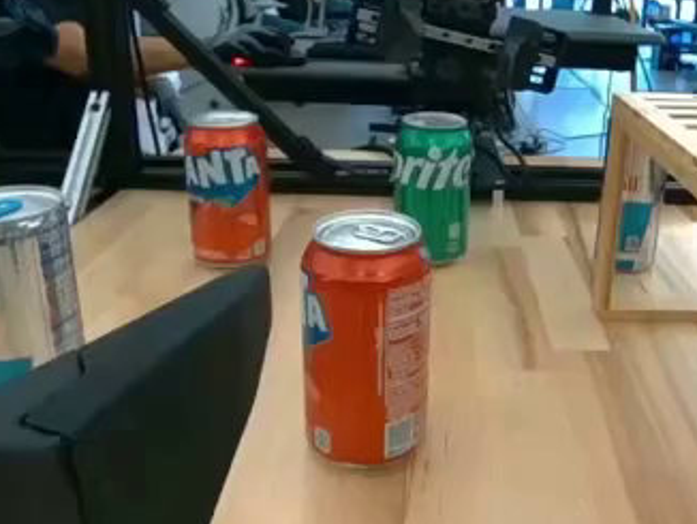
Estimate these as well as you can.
<question>Test item: indicate whether the red can @ (x=364, y=262) is located left or right of the gripper.
(a) right (b) left</question>
<answer>b</answer>
<question>How far does the hand have to reach forward to get level with the red can @ (x=364, y=262)?
(a) 0.191 m (b) 0.095 m</question>
<answer>a</answer>
